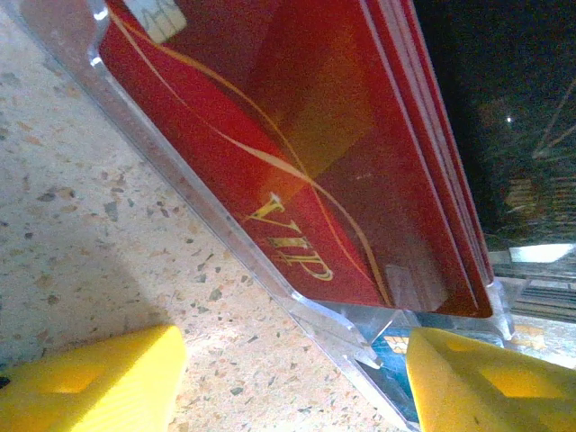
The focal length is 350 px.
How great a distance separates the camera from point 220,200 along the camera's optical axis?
84 millimetres

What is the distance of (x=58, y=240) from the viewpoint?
2.86 inches

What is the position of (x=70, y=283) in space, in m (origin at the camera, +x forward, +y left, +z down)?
(0.076, 0.048, 0.015)

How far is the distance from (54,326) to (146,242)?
0.086 ft

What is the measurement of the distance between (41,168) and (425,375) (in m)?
0.093

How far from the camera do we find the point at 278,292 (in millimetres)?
108

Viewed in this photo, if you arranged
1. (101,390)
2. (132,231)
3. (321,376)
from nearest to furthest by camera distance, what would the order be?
(101,390) < (132,231) < (321,376)

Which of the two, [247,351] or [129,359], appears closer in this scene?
[129,359]

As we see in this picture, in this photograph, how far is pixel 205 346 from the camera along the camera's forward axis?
9.9 centimetres

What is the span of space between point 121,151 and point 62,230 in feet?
0.067

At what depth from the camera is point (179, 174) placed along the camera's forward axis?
8.2 cm

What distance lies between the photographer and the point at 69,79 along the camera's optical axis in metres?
0.067

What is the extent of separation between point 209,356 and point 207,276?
25mm

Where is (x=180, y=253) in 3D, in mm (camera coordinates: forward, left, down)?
(88, 27, 10)

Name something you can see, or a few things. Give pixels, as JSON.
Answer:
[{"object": "blue card", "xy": [392, 346]}]

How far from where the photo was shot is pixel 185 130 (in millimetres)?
69

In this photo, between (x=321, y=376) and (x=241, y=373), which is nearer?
(x=241, y=373)

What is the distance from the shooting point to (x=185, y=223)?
8.7 cm
